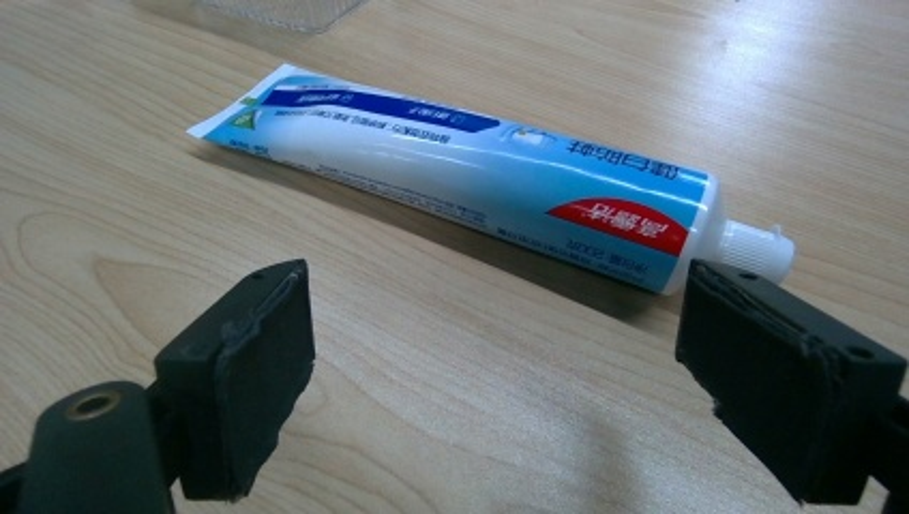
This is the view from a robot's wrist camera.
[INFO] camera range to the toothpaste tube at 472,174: 145 mm
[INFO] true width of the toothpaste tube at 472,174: 36 mm
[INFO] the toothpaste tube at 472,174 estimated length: 209 mm
